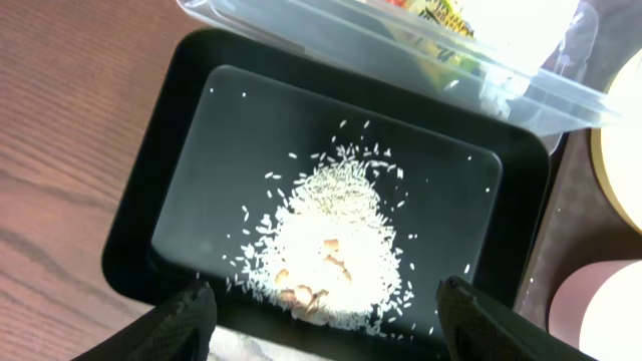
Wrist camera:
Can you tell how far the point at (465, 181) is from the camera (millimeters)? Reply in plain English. By my estimate, the point at (465, 181) is 260 mm from the camera.
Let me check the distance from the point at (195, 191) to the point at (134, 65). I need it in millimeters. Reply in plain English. Measured point to point, the point at (195, 191) and the point at (134, 65) are 111 mm apart.
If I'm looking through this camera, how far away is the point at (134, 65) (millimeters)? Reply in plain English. The camera is separated from the point at (134, 65) by 254 mm.
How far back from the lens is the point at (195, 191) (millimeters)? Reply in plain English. The depth of the point at (195, 191) is 248 mm.
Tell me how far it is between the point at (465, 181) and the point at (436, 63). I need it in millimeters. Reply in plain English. The distance from the point at (465, 181) to the point at (436, 63) is 106 mm.
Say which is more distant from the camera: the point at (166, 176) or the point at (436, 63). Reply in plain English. Comparing the point at (436, 63) and the point at (166, 176), the more distant object is the point at (166, 176).
